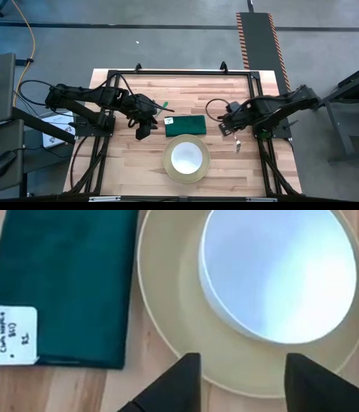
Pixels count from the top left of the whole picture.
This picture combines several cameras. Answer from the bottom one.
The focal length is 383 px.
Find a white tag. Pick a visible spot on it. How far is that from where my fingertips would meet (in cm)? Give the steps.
Where the fingertips would meet: pixel (251, 373), depth: about 11.0 cm
White tag: pixel (13, 336), depth: about 31.2 cm
Ahead = object depth - fingertip depth = 31.2 - 11.0 = 20.2 cm
Right of the fingertips: about -17.6 cm
Down from the fingertips: about 0.6 cm
Total distance = sqrt(ahead^2 + right^2 + down^2) = sqrt(20.2^2 + (-17.6)^2 + 0.6^2) = 26.8 cm
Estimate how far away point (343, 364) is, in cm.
38.4
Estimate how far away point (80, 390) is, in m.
0.332
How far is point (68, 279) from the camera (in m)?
0.344
